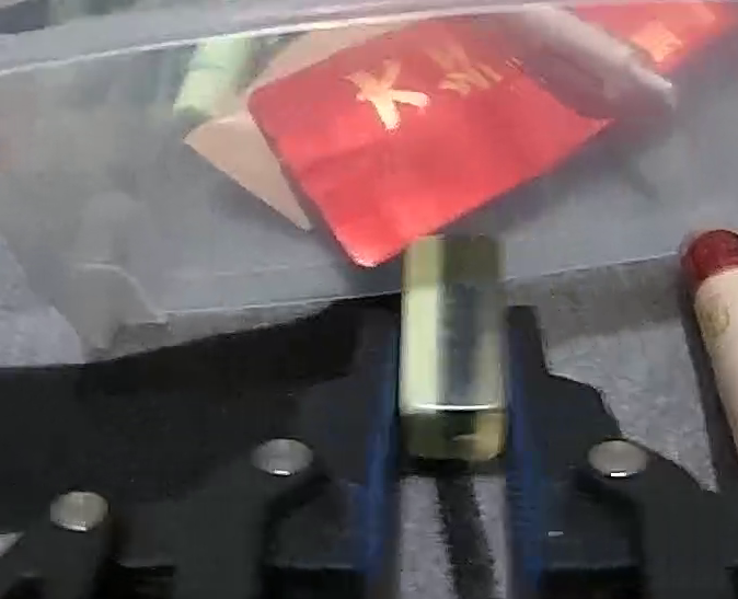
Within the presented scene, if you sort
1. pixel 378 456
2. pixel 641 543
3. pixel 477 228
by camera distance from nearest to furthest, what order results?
pixel 641 543 < pixel 378 456 < pixel 477 228

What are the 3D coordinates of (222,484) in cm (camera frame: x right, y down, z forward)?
(-1.8, 2.3, 7.8)

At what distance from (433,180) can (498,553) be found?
6.6cm

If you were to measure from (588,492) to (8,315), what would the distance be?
127 millimetres

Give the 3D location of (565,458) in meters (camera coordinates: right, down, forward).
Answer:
(0.024, 0.021, 0.083)

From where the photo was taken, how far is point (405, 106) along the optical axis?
0.089 m

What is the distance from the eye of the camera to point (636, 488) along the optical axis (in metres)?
0.073

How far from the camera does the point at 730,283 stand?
0.116m

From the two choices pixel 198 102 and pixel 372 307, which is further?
pixel 372 307

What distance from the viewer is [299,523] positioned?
76 mm

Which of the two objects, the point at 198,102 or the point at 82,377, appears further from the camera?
the point at 82,377

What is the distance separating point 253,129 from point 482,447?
0.063 metres

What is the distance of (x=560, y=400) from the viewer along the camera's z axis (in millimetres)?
94

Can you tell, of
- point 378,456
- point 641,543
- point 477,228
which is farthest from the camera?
point 477,228

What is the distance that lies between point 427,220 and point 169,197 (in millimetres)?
44

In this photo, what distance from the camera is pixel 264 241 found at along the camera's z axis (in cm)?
11.5

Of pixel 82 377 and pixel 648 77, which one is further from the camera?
pixel 82 377

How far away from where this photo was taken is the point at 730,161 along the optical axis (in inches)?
4.27

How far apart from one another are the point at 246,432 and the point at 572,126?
81 mm

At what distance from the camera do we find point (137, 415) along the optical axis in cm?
12.9

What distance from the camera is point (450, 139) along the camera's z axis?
96 mm

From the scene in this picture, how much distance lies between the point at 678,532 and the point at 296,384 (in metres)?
0.081

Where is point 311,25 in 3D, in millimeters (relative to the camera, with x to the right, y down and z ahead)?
(-7, -32, 75)
